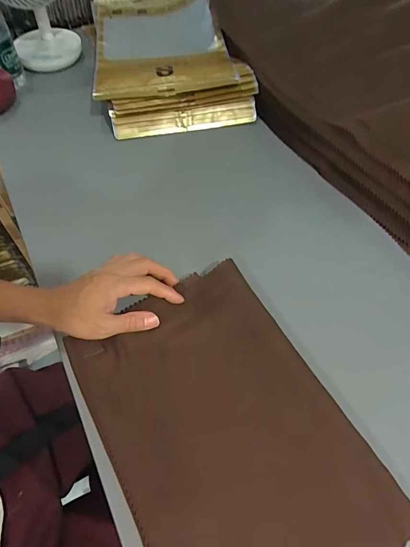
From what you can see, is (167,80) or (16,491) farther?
(167,80)

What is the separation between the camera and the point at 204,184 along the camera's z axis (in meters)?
0.726

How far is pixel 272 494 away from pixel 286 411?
2.98 inches

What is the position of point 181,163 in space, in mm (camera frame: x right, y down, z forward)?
(-45, -204, 682)

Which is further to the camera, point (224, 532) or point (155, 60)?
point (155, 60)

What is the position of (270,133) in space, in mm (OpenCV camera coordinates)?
(108, -232, 616)

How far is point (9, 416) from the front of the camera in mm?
486

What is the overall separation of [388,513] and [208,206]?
592mm

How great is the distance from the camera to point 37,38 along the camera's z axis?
71.4 centimetres

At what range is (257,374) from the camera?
1.236 ft

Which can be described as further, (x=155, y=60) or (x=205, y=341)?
(x=155, y=60)

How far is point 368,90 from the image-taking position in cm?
59.8

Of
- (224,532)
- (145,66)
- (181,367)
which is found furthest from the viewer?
(145,66)

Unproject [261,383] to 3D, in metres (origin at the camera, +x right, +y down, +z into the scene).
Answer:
(0.059, 0.115, 0.373)

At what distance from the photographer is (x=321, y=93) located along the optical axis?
66.4cm

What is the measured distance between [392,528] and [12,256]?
75.0cm

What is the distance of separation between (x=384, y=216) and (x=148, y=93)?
0.417m

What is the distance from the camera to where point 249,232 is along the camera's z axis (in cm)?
75.2

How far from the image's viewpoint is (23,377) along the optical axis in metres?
0.547

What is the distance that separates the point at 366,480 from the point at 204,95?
0.589 metres

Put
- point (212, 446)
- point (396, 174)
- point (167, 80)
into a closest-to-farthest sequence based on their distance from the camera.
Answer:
point (212, 446) → point (396, 174) → point (167, 80)

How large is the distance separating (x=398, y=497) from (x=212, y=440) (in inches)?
6.73

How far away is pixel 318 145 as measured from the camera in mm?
550
